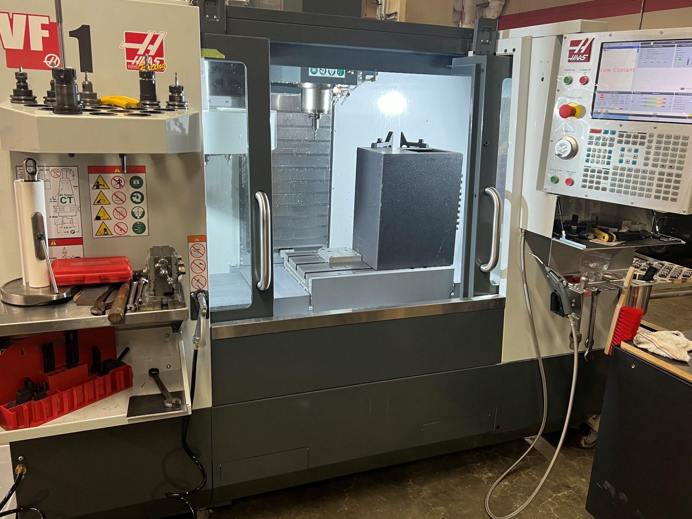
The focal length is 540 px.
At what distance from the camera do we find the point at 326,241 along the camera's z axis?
2491 mm

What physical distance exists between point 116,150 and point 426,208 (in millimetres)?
1302

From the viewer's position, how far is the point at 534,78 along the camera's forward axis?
1.99 metres

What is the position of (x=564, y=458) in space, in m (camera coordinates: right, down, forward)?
(0.98, 0.89, 2.45)

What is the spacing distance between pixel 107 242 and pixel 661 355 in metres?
1.78

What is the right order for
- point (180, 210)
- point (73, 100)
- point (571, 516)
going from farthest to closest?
point (571, 516) > point (180, 210) > point (73, 100)

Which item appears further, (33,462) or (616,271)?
(616,271)

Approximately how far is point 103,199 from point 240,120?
476 millimetres

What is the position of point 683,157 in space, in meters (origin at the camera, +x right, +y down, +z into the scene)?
(1.01, -0.31, 1.62)

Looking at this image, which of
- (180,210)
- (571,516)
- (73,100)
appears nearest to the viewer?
(73,100)

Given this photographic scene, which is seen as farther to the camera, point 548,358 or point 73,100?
point 548,358

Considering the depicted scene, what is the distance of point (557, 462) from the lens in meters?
2.42

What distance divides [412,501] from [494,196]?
4.03 feet

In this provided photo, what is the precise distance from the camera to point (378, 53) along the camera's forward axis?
1.99 m

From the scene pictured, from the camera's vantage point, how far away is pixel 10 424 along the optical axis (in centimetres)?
136

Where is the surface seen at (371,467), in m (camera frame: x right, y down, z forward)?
(0.10, 0.82, 2.15)

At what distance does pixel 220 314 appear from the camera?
70.3 inches

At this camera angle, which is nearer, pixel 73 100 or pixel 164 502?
pixel 73 100

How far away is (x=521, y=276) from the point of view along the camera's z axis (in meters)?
2.16

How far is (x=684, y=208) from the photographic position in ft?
5.34

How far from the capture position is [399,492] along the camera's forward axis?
220cm

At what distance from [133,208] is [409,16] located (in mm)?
1271

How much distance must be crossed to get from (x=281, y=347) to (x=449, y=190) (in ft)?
3.12
